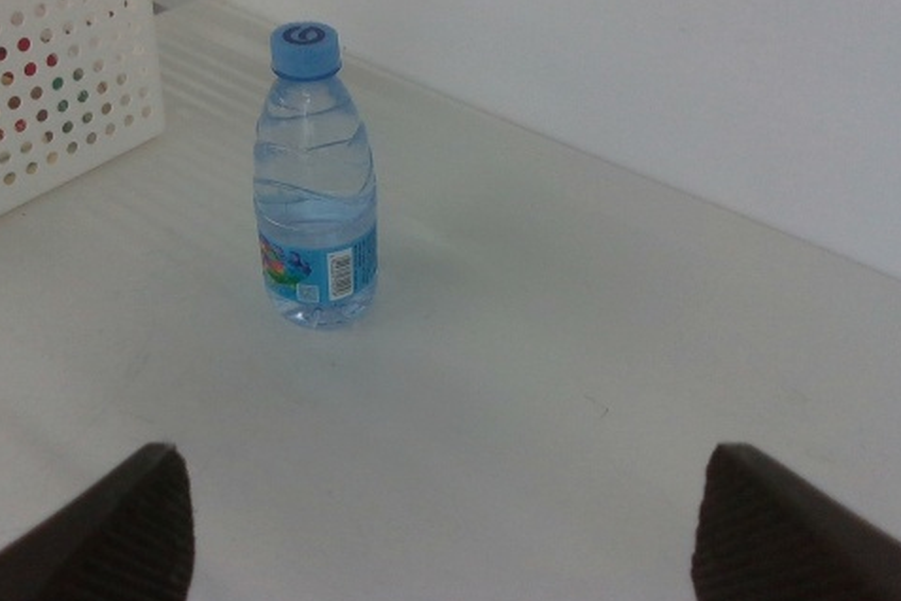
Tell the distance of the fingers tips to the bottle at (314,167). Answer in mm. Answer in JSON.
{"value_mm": 308}
